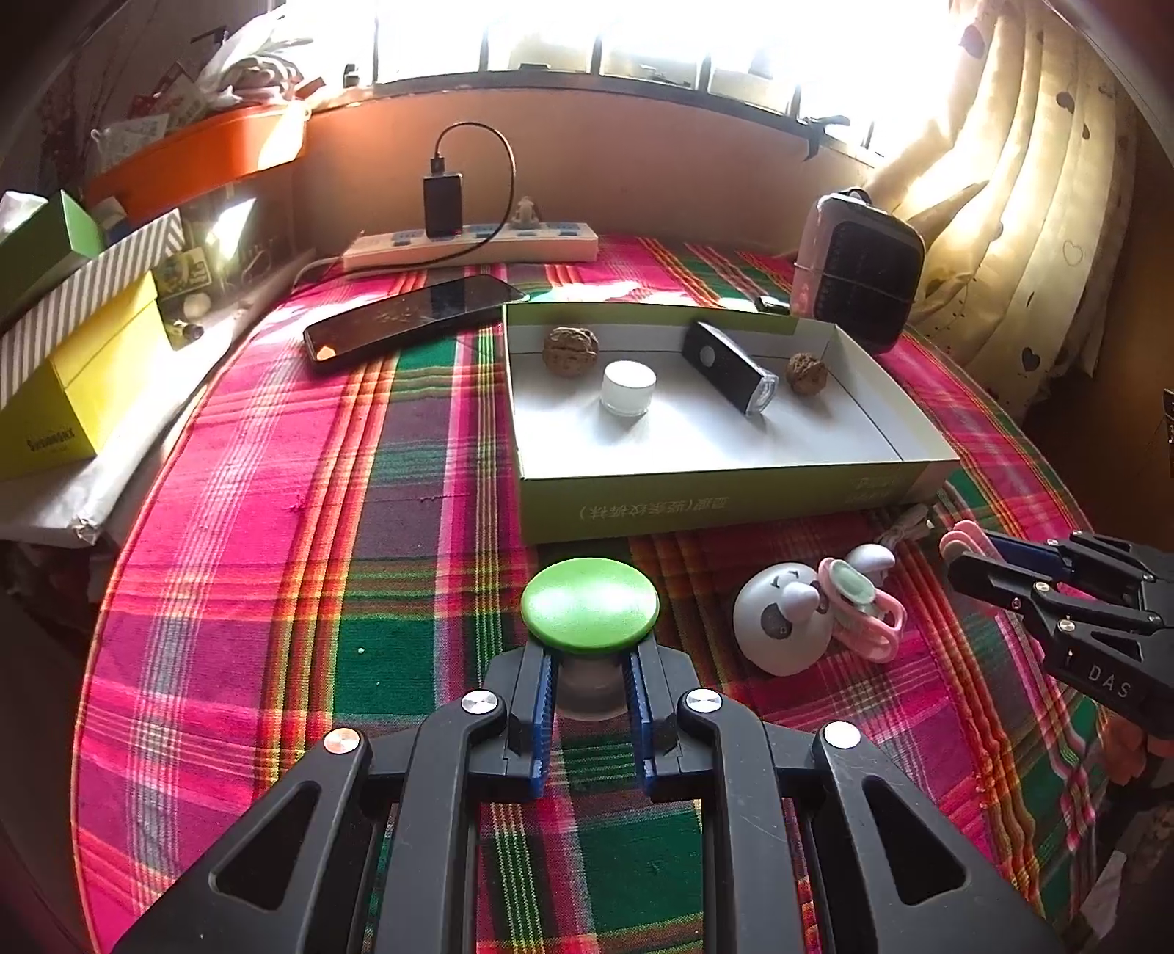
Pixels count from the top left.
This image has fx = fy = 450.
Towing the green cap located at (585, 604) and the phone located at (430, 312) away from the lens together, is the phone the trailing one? no
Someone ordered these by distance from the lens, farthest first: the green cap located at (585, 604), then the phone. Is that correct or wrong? wrong
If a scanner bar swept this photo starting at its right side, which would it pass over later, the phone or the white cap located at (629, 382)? the phone
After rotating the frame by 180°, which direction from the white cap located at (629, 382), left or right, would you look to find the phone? right
